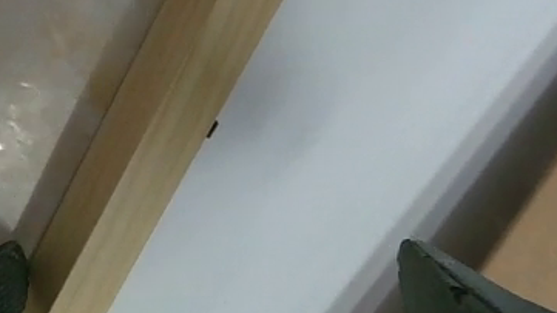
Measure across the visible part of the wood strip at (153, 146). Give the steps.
Physical span ≈ 2.0 cm
Edge pixels: (105, 119), (187, 165)
Span in pixels = √((187 - 105)² + (165 - 119)²) = 94 px
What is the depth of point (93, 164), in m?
0.141
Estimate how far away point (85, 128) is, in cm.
14.1
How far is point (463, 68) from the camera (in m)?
0.201
